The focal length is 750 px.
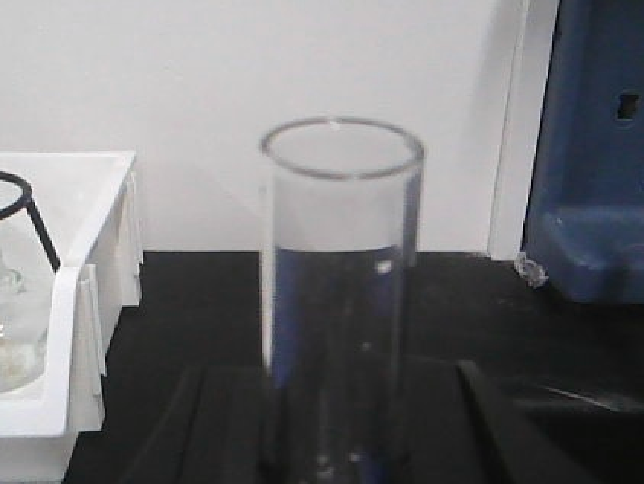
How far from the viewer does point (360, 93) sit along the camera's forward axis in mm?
600

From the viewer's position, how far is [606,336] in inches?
21.60

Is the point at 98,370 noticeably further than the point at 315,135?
Yes

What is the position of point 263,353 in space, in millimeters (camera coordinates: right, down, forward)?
(-40, 77, 523)

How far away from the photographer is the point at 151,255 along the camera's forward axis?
2.128ft

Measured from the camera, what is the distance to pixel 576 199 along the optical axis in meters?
0.614

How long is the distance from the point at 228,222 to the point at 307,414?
0.559m

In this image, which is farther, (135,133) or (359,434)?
(135,133)

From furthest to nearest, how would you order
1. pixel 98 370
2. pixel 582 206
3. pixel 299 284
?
pixel 582 206 → pixel 98 370 → pixel 299 284

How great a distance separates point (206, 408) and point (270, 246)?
0.026 meters

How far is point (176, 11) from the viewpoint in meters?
0.567

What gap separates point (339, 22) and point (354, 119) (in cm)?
7.7

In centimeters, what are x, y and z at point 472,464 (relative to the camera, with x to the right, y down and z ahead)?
(1.8, 2.7, 9.3)

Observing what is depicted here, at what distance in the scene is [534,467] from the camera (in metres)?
0.085

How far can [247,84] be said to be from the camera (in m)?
0.594

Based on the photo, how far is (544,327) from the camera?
0.558 meters

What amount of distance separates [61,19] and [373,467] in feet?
1.798

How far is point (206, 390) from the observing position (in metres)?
0.106

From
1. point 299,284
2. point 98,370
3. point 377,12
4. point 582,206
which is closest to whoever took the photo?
point 299,284

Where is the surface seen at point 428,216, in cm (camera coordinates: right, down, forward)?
(9.2, -2.2, 65.0)

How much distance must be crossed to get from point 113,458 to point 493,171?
14.77 inches

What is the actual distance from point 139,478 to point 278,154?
0.135 ft

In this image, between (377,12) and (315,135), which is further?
(377,12)
